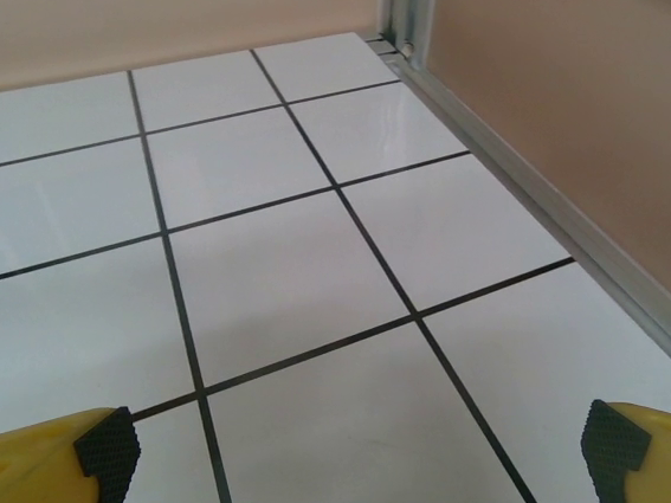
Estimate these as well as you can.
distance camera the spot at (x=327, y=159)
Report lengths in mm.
I'd estimate 298 mm.

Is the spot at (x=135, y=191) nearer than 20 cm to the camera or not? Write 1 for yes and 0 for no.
0

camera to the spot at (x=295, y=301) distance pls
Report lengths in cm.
Looks like 22.3 cm.

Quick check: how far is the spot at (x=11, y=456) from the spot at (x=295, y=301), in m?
About 0.154 m.

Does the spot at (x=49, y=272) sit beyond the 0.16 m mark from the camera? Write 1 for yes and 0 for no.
1

